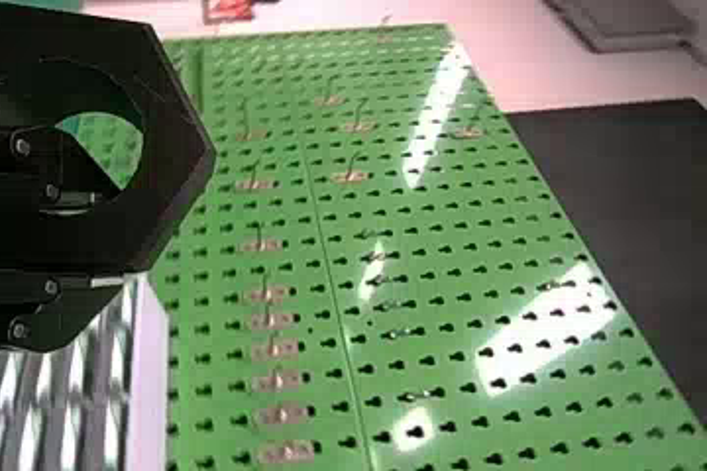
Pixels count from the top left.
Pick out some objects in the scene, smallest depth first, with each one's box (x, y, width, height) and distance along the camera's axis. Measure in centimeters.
- metal pegboard hook: [245, 271, 48, 33]; 72.6 cm
- green perforated pegboard: [151, 26, 556, 445]; 76.0 cm
- metal pegboard hook: [242, 222, 41, 29]; 78.6 cm
- metal pegboard hook: [236, 159, 41, 31]; 87.0 cm
- metal pegboard hook: [332, 151, 37, 33]; 88.8 cm
- black mat: [511, 100, 196, 324]; 95.0 cm
- metal pegboard hook: [238, 96, 29, 45]; 95.4 cm
- metal pegboard hook: [454, 100, 35, 39]; 97.2 cm
- metal pegboard hook: [344, 96, 31, 37]; 97.4 cm
- metal pegboard hook: [314, 75, 30, 31]; 103.5 cm

